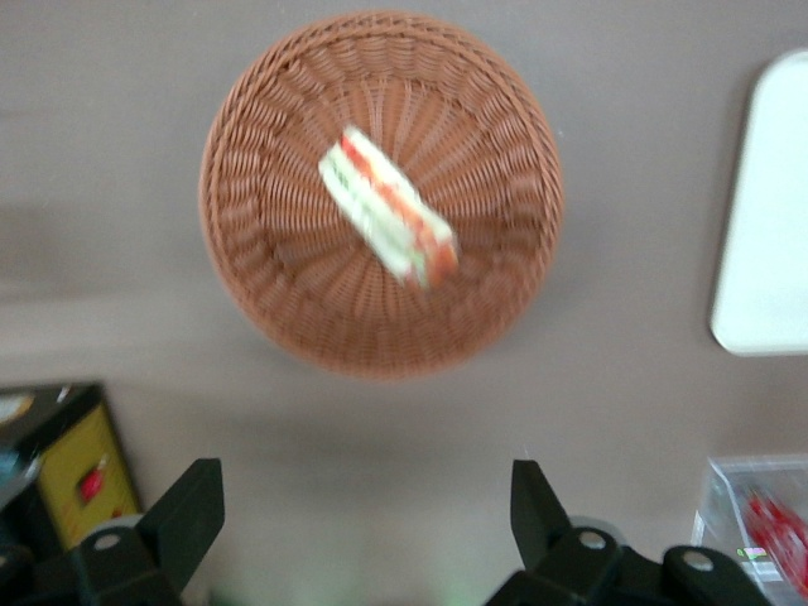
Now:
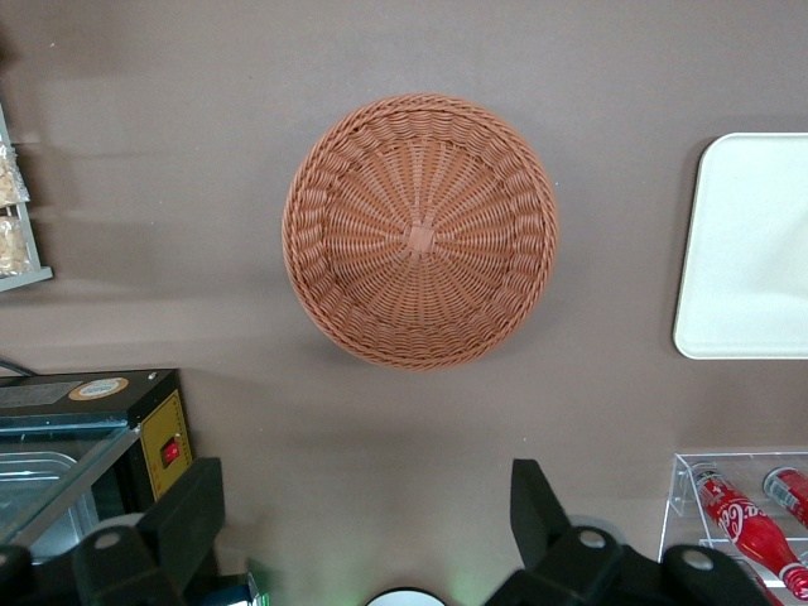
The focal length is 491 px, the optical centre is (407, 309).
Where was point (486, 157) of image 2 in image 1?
[465, 99]
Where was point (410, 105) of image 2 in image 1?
[357, 28]
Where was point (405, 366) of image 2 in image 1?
[372, 375]
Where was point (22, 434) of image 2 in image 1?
out of view
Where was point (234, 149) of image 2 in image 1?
[138, 103]
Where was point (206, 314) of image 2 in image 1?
[128, 316]
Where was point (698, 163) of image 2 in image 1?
[749, 94]
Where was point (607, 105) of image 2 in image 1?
[628, 21]
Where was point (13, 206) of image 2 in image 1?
out of view
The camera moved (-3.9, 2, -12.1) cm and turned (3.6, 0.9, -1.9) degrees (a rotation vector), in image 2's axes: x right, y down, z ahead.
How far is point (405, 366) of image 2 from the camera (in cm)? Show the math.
In image 1: (372, 375)
Lens distortion: small
Corrected for the turn = (372, 375) rotated by (-3.6, -0.9, 1.9) degrees = (361, 405)
Parallax in x = 361 - 405 = -44 px
Pixels from centre = 361 - 407 = -46 px
Depth = (focal length * move right - pixels from centre * move ahead) / parallax = (491 * (-3.9) - (-46) * (-12.1)) / (-44) = (-1914.9 - 556.6) / (-44) = -2471.5 / (-44) = 56.2 cm
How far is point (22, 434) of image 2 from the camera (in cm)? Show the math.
In image 1: out of view, so can't triangulate
Depth: about 50.3 cm
